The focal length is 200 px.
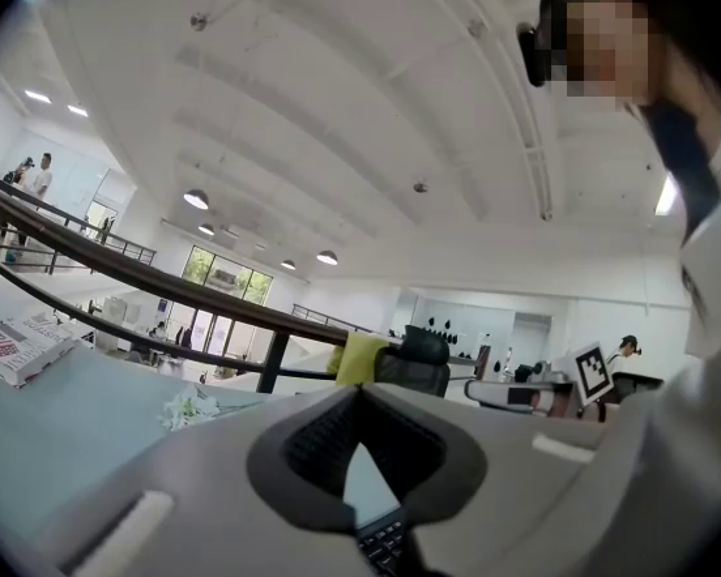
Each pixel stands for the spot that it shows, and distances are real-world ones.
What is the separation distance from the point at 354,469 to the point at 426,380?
771 mm

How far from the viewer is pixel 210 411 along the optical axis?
27.0 centimetres

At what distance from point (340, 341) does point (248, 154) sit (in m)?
4.225

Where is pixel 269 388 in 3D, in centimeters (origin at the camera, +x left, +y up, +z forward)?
(36.2, -40.4, 69.6)

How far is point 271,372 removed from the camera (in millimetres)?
704

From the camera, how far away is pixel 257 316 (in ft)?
2.151

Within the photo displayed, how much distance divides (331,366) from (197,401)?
72.9cm

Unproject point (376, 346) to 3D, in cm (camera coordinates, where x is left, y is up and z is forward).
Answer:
(-8.7, -30.6, 101.2)

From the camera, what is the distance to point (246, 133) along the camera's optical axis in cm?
271.9

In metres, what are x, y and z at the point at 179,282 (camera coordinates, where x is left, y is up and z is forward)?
(0.567, 0.019, 0.483)

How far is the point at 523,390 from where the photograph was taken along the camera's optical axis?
0.168 metres

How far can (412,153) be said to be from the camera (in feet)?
8.607

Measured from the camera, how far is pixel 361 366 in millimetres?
954

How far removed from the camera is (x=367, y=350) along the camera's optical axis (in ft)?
3.220

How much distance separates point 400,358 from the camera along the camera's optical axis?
97.0cm
